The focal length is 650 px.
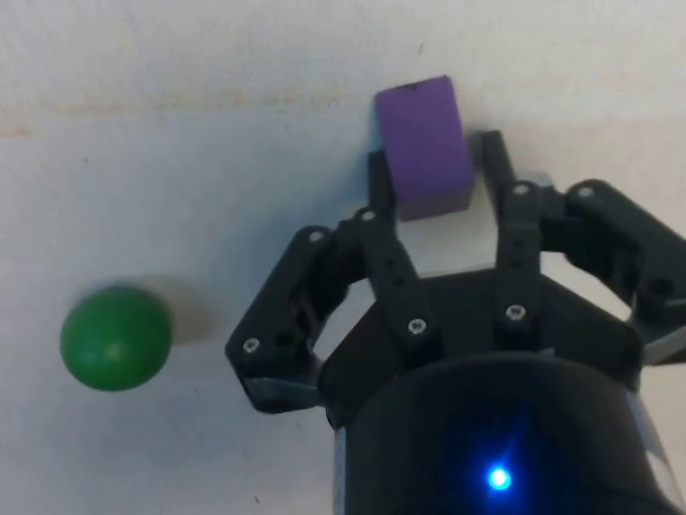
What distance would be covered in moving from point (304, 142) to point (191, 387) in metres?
0.145

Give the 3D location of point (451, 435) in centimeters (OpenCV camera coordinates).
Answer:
(1.8, 2.7, 10.8)

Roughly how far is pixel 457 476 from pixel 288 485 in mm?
292

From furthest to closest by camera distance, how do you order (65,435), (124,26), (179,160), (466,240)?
(65,435)
(466,240)
(179,160)
(124,26)

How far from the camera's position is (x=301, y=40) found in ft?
0.739

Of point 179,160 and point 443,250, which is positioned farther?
point 443,250

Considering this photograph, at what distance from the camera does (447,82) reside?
229mm

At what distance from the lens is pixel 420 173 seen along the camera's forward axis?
0.232 metres

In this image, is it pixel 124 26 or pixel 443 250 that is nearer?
pixel 124 26

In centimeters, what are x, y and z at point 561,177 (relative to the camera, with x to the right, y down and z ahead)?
(8.6, -3.6, 26.1)

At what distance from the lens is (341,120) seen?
24.3 cm

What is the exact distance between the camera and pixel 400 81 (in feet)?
0.769

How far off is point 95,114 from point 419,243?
13.6cm

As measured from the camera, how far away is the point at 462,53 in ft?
0.754

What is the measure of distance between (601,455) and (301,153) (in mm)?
174

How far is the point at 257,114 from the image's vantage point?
241mm

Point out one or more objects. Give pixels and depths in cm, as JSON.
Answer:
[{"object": "block", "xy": [419, 129], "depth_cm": 22.9}]

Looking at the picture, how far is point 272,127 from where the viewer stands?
0.244 meters
